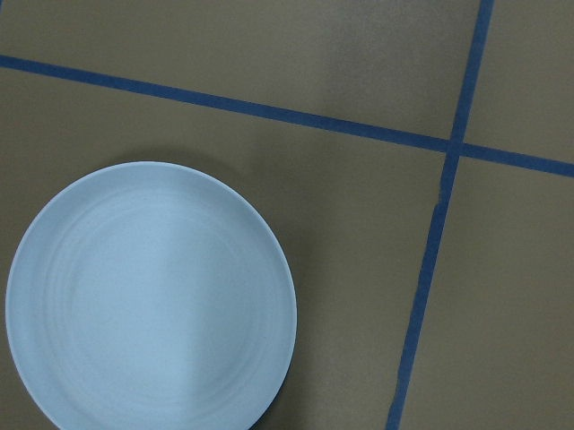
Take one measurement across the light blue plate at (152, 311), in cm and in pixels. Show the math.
Real size: about 22.4 cm
Edges: (6, 296), (294, 296)
Apparent size = 294 - 6 = 288 px
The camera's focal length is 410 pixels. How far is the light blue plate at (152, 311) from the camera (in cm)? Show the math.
Distance from the camera = focal length * real size / apparent size = 410 * 22.4 / 288 = 31.9 cm
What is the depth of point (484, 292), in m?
0.314
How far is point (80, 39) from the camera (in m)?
0.344
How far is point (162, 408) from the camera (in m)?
0.324
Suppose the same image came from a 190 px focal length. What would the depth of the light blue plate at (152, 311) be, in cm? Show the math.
Distance from the camera = focal length * real size / apparent size = 190 * 22.4 / 288 = 14.8 cm
